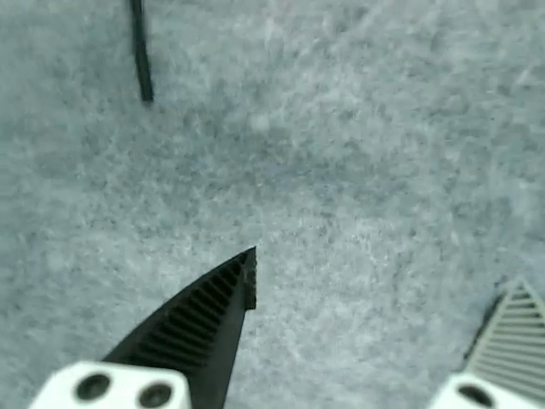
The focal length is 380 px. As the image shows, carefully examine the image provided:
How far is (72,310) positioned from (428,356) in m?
0.148

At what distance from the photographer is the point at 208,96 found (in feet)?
0.496

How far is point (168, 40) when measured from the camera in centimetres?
15.0

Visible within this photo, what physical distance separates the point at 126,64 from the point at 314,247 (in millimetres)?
104

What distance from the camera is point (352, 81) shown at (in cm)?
14.7

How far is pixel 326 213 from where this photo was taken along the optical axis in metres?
0.152

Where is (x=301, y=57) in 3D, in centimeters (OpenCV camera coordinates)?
(1.1, -5.6, 14.7)

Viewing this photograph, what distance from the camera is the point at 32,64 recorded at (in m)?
0.155

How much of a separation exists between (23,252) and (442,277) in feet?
0.565

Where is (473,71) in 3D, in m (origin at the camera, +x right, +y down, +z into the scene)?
(0.075, -0.050, 0.143)

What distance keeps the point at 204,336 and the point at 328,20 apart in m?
0.120

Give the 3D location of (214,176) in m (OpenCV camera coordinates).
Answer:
(-0.023, -0.011, 0.154)

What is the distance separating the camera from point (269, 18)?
147 mm

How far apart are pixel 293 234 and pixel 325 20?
8.3 centimetres

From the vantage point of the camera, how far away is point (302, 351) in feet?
0.519

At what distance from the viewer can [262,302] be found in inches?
6.19

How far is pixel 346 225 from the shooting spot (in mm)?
152

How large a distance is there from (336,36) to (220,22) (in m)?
0.045
